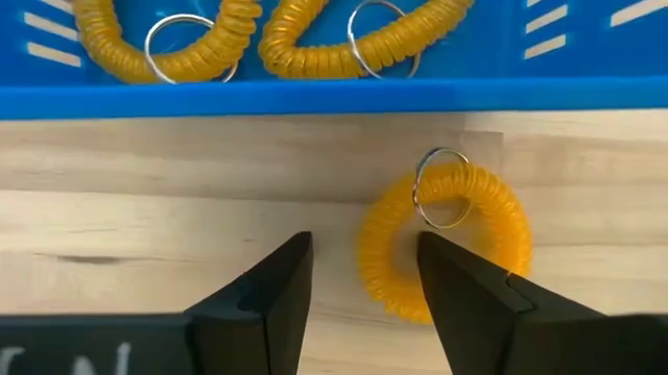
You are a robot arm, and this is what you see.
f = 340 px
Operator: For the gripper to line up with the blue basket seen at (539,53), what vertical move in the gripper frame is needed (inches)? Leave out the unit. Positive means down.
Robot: -2.3
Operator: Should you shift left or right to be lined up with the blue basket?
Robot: right
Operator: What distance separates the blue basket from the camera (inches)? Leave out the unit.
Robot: 3.7
